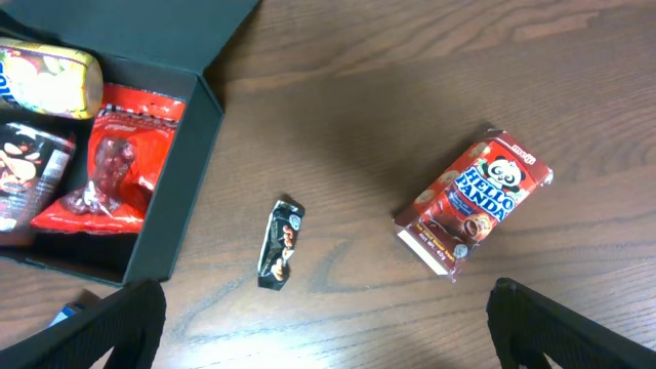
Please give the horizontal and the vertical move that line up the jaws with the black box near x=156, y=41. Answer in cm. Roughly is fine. Left by 15 centimeters / up by 6 centimeters.
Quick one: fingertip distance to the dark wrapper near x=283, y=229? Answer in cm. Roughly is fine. 22 centimeters.
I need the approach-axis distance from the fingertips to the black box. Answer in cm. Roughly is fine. 24 centimeters.
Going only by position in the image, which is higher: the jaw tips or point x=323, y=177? Point x=323, y=177.
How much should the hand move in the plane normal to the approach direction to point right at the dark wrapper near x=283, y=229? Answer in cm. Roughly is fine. Left by 4 centimeters / down by 10 centimeters.
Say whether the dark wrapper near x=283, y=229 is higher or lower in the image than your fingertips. Higher.
